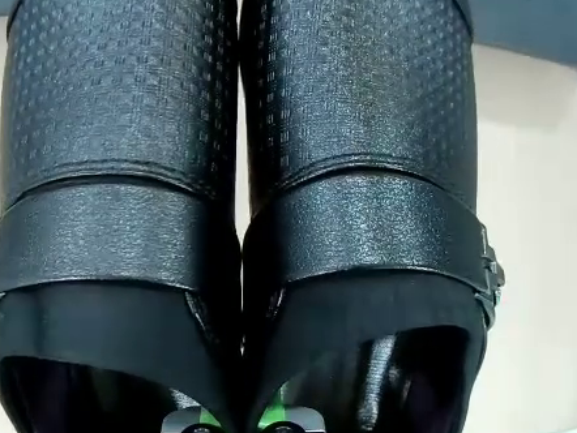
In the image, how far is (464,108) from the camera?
0.127 meters

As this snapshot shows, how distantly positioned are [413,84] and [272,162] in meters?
0.042

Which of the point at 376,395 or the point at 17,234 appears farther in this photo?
the point at 376,395

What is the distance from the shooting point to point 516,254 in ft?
1.363

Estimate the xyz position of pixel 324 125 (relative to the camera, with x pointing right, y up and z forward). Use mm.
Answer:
(9, 22, 115)

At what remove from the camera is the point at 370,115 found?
0.114 m

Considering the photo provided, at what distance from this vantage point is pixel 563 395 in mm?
432

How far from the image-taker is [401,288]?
0.326ft

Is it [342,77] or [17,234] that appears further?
[342,77]

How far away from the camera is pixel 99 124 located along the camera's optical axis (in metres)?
0.104

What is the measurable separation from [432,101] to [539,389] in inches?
16.96

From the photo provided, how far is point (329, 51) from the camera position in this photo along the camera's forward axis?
118 millimetres

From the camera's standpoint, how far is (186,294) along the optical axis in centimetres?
9.8

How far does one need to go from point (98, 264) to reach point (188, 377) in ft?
0.098

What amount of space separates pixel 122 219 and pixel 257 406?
0.168 ft

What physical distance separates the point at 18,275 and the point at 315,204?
0.069 m

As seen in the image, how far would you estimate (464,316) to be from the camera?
10.3 centimetres

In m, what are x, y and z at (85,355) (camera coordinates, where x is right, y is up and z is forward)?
(-0.039, -0.027, 0.083)

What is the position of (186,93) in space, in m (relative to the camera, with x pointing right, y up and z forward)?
(-0.025, 0.031, 0.115)

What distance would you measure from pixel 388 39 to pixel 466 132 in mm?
34

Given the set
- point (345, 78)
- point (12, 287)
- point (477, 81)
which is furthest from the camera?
point (477, 81)

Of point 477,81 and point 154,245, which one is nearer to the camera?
point 154,245

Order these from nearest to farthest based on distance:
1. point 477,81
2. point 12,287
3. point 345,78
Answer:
1. point 12,287
2. point 345,78
3. point 477,81
